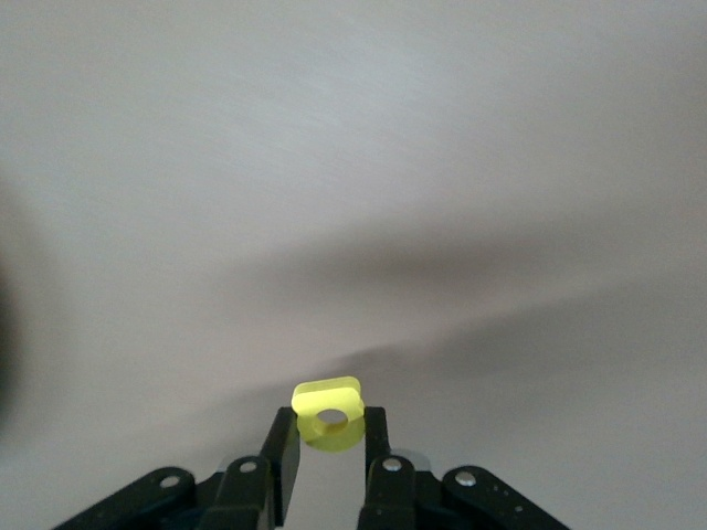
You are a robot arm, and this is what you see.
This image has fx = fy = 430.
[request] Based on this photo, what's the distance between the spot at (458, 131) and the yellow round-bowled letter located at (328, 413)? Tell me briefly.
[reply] Best guess: 13.1 centimeters.
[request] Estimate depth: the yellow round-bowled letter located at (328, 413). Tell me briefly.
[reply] It's 17.2 centimeters away.
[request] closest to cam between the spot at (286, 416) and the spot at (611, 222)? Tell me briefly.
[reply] The spot at (286, 416) is nearer.
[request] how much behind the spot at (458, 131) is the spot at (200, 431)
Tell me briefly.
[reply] Around 3.2 centimeters deeper.
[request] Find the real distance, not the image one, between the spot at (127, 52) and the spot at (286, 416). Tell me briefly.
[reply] They're about 16.9 centimeters apart.
